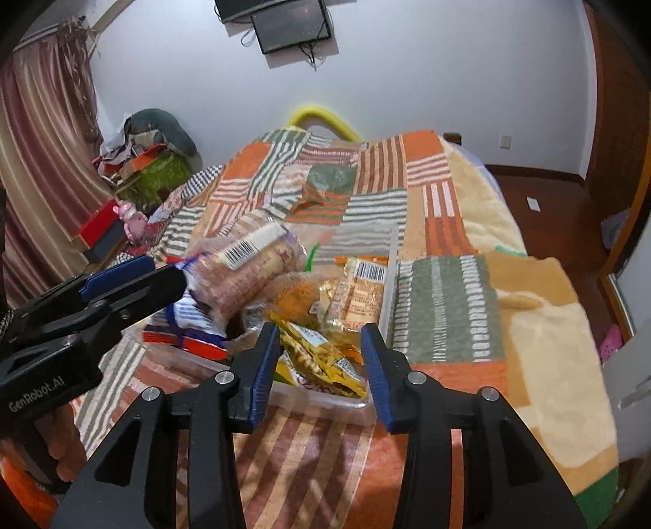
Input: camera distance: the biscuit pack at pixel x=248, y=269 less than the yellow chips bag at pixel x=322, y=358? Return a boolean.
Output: False
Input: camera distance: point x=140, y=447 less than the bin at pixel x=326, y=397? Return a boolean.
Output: True
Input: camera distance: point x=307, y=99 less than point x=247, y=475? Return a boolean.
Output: False
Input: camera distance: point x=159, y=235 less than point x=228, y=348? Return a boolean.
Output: False
